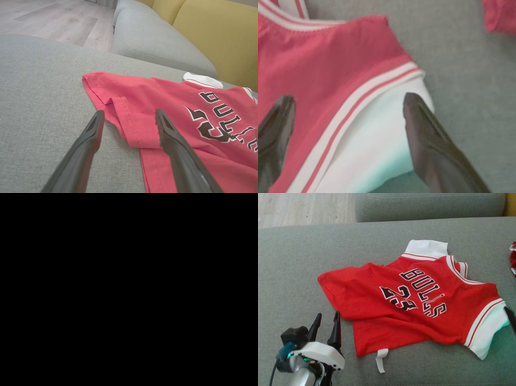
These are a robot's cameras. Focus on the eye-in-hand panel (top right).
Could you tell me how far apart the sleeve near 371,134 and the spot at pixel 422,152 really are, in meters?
Straight-line distance, the sleeve near 371,134 to the spot at pixel 422,152: 0.090 m.
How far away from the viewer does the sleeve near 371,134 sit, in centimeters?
Relative to the camera, the sleeve near 371,134 sits at a depth of 17.6 cm.
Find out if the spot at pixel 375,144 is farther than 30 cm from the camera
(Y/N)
N
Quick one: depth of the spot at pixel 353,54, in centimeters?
The spot at pixel 353,54 has a depth from the camera of 19.5 cm.
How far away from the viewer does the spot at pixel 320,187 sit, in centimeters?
The estimated depth of the spot at pixel 320,187 from the camera is 17.5 cm.
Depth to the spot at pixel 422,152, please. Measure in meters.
The estimated depth of the spot at pixel 422,152 from the camera is 0.089 m.
